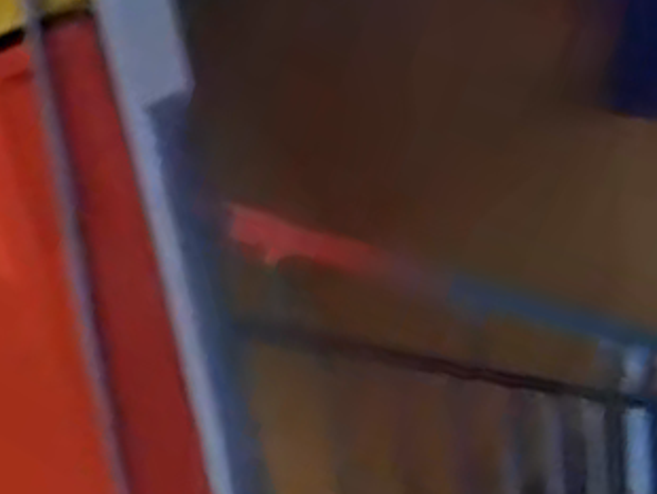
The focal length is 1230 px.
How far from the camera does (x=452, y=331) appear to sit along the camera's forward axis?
2.384m

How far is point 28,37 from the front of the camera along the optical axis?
1488 millimetres

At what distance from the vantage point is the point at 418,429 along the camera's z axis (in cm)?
235.1

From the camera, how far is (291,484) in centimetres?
205.9

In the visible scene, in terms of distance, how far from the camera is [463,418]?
2.495 metres

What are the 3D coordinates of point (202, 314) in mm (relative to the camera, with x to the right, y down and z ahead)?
(-187, 100, 1816)

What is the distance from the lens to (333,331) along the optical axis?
80.15 inches

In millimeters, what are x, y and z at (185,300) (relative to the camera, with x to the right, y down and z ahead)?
(-209, 77, 1787)

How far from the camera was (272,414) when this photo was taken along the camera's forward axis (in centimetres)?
197.2

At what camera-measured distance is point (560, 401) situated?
2778 millimetres

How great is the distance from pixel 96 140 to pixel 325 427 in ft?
2.367

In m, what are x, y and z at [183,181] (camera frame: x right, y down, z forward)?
(-0.204, -0.093, 1.724)

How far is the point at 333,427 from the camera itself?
2.123 m

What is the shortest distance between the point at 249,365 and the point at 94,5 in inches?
24.22
